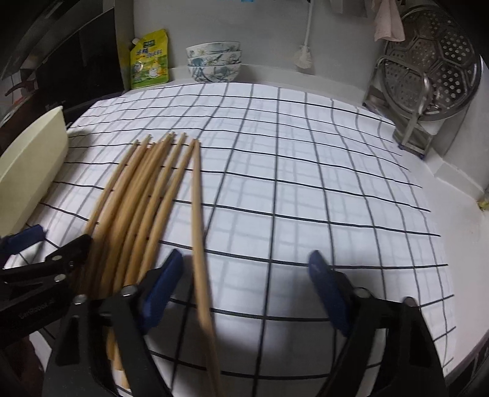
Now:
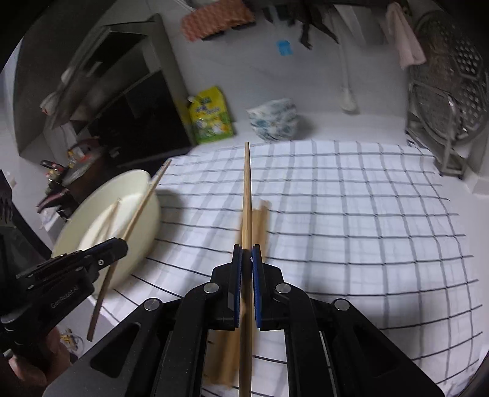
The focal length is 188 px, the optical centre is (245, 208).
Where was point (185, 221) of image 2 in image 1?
[88, 159]
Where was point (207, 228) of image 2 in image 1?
[105, 165]
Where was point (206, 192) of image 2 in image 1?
[118, 129]
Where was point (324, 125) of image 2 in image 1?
[271, 78]
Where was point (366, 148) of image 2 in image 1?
[315, 100]
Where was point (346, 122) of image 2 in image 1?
[297, 79]
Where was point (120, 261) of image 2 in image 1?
[15, 206]
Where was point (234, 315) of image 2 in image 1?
on the gripper
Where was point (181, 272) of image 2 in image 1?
[65, 217]
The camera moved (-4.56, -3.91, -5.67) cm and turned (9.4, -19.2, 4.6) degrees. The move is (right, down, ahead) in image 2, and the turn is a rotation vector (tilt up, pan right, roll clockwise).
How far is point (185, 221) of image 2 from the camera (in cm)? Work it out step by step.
Same point in image 1: (88, 159)
Lens distortion: too large to triangulate
Depth by eye: about 31.7 cm
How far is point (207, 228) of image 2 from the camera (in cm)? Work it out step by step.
Same point in image 1: (105, 165)
Lens distortion: too large to triangulate
Depth by eye: about 29.0 cm
